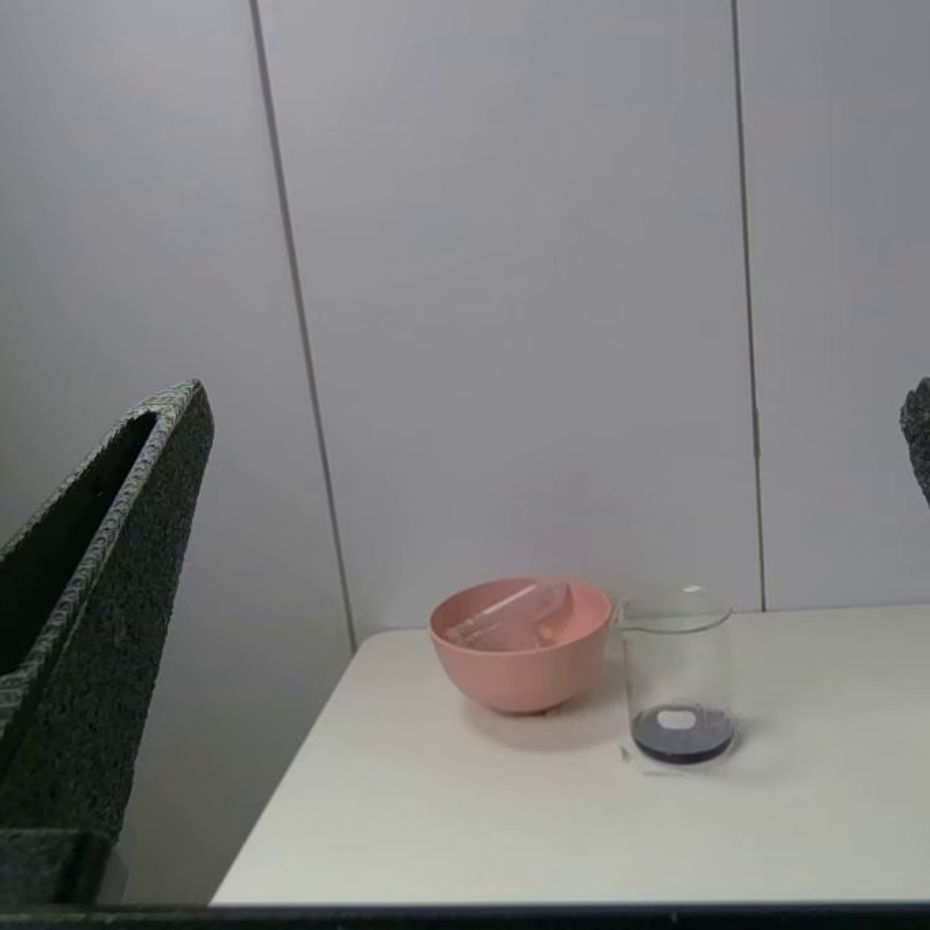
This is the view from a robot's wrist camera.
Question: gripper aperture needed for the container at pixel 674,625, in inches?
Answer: 2.9

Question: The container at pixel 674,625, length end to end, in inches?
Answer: 4.9

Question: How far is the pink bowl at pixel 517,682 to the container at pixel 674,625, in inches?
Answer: 4.9

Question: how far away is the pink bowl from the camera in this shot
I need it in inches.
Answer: 26.0

